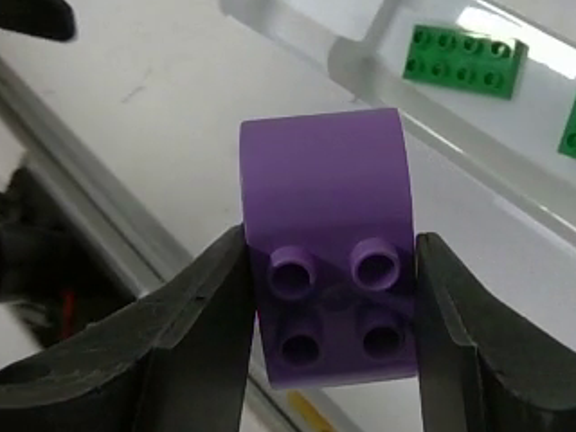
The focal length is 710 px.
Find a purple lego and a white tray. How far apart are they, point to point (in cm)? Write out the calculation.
Purple lego: pixel (323, 177), depth ≈ 13.2 cm
White tray: pixel (366, 54), depth ≈ 42.4 cm
Difference across the image ≈ 6.4 cm
Depth difference = 42.4 - 13.2 = 29.2 cm
Total distance = √(difference across the image² + depth difference²) = √(6.4² + 29.2²) = 29.9 cm
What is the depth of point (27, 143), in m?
0.616
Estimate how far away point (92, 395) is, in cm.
6.4
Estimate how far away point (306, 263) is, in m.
0.129
